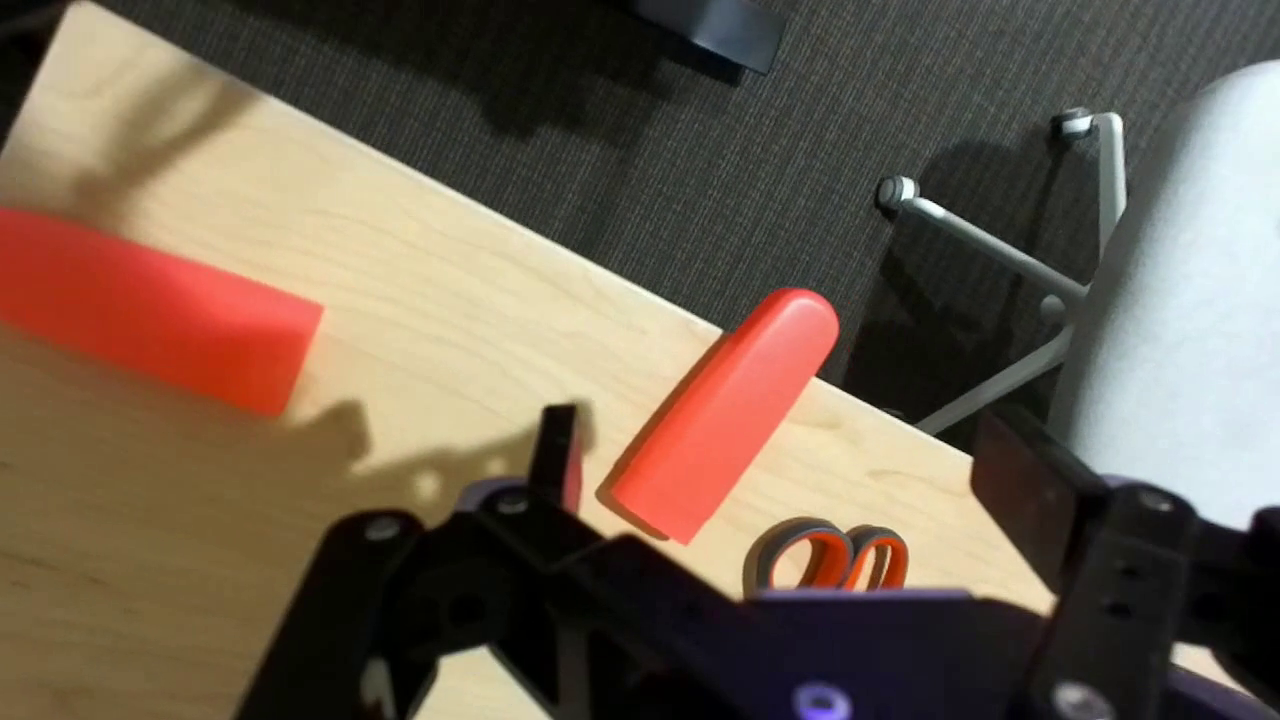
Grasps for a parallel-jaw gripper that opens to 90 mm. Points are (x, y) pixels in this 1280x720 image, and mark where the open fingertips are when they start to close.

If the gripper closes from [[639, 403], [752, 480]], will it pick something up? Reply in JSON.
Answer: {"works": true}

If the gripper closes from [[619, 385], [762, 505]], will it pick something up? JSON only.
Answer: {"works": true}

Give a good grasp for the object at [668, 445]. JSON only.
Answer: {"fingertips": [[674, 362], [776, 446]]}

